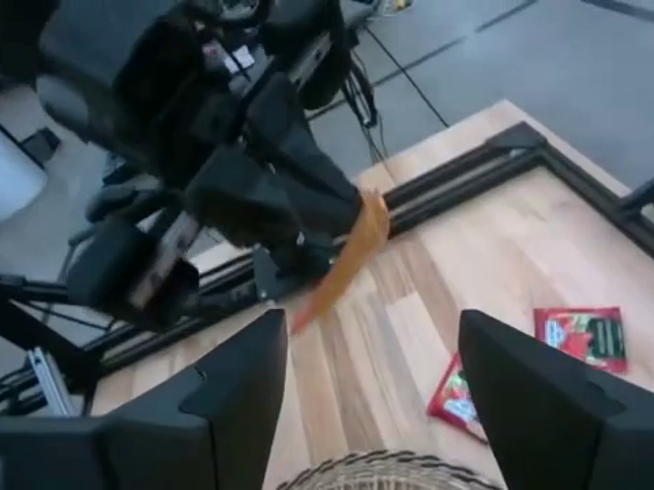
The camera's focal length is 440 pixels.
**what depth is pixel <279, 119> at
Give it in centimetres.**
20.3 cm.

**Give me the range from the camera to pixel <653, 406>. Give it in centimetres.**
6.0 cm.

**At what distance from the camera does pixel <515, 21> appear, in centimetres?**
267.0 cm.

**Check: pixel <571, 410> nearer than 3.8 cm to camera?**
No.

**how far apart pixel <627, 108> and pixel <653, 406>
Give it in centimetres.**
216.3 cm.

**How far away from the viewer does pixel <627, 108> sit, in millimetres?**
1777 mm.

